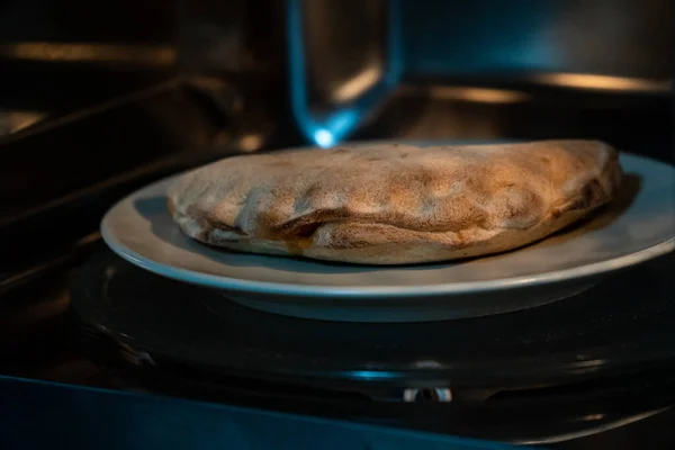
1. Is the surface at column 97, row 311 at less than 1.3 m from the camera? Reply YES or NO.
YES.
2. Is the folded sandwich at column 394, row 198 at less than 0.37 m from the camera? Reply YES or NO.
NO.
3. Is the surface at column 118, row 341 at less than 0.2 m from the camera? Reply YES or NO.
NO.
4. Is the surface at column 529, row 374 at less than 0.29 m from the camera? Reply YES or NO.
NO.
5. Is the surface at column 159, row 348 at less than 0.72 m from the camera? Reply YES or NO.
YES.
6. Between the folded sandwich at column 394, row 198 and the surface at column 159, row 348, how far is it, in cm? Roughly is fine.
Approx. 11 cm.
